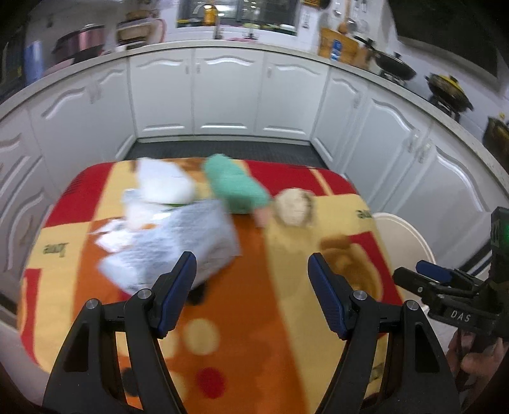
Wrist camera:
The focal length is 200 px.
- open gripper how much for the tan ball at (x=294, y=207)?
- 54 millimetres.
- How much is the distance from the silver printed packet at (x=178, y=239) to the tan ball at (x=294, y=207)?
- 146 millimetres.
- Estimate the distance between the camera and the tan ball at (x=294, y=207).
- 244 millimetres.
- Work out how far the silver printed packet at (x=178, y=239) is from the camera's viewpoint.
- 163 millimetres.
